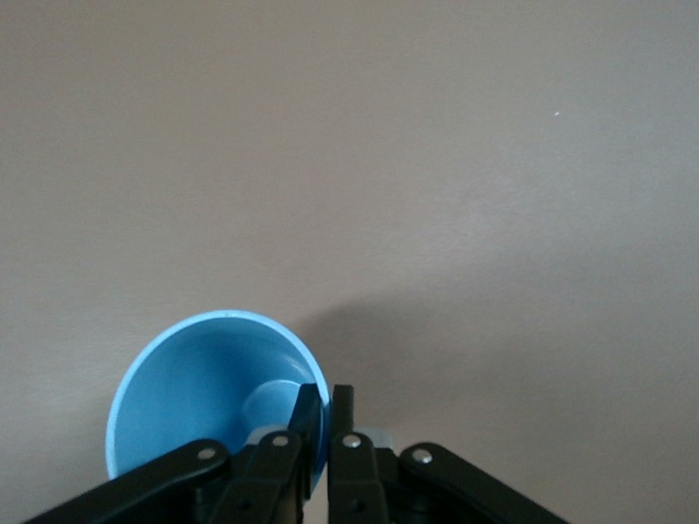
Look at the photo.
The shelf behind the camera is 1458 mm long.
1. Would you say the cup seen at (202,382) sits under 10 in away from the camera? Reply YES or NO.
YES
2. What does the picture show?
A black gripper is at the rim of an empty blue cup on a plain greyish-beige surface.
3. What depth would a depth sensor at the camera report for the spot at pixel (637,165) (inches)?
Roughly 12.5 in.
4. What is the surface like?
Plain, smooth and greyish-beige
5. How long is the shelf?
1458 mm
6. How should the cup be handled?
Grip it gently by the rim so it doesn't tip or get squashed.
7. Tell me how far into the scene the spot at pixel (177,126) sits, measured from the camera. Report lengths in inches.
Approximately 10.9 in.
